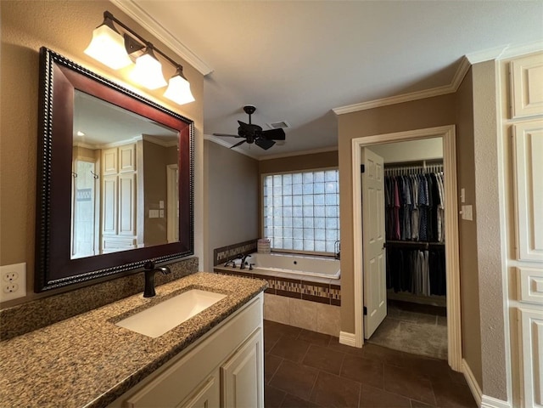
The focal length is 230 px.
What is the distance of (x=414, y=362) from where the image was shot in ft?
6.73

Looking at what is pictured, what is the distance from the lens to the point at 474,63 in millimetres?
1578

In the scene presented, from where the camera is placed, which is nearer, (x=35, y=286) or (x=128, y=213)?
(x=35, y=286)

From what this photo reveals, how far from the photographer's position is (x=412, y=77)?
6.05ft

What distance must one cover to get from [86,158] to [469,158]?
2396 millimetres

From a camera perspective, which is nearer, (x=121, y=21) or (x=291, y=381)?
(x=121, y=21)

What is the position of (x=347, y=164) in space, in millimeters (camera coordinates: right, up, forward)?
(784, 407, 2352)

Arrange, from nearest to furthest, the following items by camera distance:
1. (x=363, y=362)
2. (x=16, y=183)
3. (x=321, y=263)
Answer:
1. (x=16, y=183)
2. (x=363, y=362)
3. (x=321, y=263)

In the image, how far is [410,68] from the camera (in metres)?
1.73

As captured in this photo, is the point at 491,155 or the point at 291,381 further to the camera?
the point at 291,381

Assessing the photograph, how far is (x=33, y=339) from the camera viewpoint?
0.77 metres

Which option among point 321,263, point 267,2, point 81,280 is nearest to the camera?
point 81,280

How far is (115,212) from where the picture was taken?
1.17 metres

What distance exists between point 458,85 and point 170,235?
2513mm

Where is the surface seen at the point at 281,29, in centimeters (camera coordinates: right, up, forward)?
(6, 103, 134)

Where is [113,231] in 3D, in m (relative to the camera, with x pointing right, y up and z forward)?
(-0.79, -0.14, 1.14)

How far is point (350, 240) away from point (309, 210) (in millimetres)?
1833

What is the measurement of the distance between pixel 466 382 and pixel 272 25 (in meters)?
2.93

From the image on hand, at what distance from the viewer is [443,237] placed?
314 cm

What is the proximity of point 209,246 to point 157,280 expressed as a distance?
1.97 metres

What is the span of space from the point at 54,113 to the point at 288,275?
2454 millimetres

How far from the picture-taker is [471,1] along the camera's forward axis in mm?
1177

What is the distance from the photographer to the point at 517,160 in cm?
146
